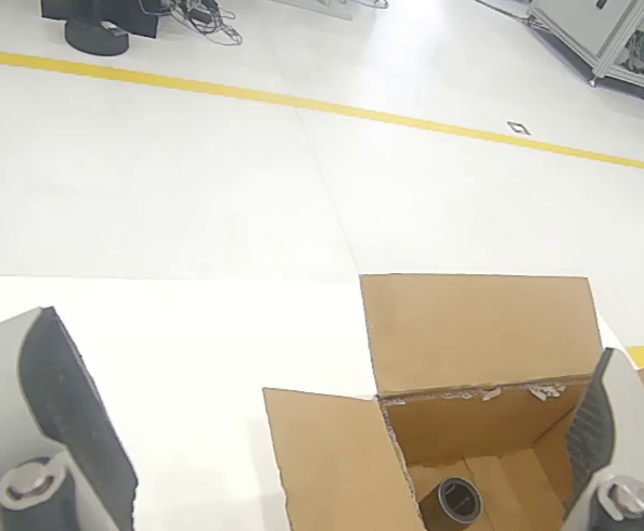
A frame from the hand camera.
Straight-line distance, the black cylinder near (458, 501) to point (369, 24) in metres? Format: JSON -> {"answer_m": 3.46}
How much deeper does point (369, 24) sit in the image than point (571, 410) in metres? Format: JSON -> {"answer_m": 2.88}
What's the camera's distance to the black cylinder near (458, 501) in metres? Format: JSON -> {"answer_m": 0.51}
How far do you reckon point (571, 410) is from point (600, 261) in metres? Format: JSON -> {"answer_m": 2.00}
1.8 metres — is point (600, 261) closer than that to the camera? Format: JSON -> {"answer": false}
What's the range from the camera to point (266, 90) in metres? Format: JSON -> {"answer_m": 2.46}
